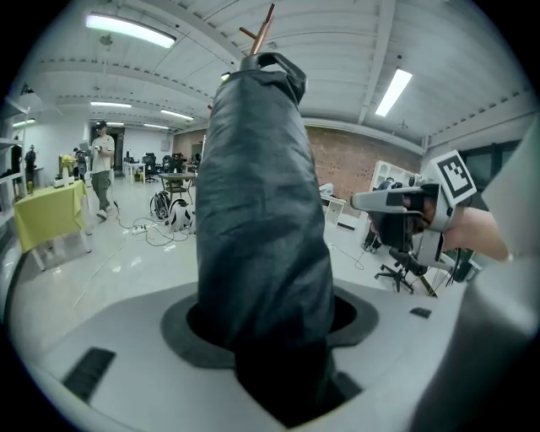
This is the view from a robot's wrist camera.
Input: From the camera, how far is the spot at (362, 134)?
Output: Its depth is about 234.9 cm.
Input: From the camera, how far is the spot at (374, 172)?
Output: Its depth is about 247.9 cm.
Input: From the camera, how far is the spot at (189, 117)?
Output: Its depth is about 311.5 cm.
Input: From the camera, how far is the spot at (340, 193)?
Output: Its depth is about 302.9 cm.
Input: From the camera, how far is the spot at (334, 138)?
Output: Its depth is about 272.4 cm.
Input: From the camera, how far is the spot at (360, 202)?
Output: Its depth is about 16.7 cm.
